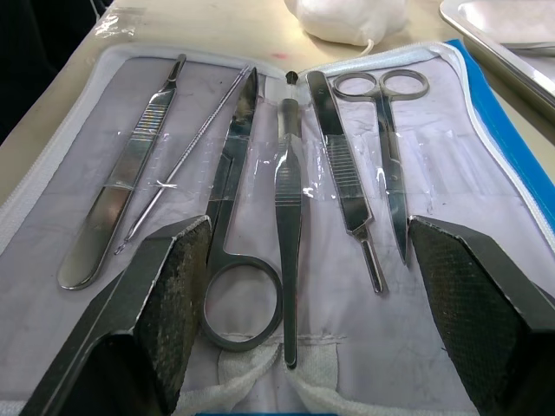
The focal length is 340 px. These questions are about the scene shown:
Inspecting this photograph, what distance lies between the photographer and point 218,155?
125mm

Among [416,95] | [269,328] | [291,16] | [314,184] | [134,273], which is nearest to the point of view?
[134,273]

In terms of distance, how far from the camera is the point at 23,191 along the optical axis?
0.107 meters

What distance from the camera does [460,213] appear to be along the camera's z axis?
10.7cm

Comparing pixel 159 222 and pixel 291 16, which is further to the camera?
pixel 291 16

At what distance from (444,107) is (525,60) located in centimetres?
9.3

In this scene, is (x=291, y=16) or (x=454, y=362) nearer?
(x=454, y=362)

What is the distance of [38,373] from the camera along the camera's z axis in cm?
7.3

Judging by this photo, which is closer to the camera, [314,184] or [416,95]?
[314,184]

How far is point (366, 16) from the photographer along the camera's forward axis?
0.623 feet

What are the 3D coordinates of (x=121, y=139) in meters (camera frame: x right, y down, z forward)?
(-0.058, -0.025, 0.126)

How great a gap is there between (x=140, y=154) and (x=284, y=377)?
0.292 ft

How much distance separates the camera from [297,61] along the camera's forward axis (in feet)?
0.585

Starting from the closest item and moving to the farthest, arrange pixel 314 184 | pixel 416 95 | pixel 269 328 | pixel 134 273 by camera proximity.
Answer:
pixel 134 273
pixel 269 328
pixel 314 184
pixel 416 95

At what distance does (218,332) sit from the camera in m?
0.084

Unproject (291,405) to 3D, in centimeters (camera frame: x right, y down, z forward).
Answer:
(0.3, 4.3, 7.3)

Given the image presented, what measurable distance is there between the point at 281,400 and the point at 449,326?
42 mm

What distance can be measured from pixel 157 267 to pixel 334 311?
48 mm

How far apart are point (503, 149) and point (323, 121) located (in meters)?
0.067

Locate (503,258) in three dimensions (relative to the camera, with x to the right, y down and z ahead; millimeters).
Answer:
(42, 10, 63)

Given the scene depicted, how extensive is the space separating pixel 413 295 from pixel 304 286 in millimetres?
29

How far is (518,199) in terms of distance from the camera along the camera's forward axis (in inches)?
4.26

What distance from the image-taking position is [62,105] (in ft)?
0.465
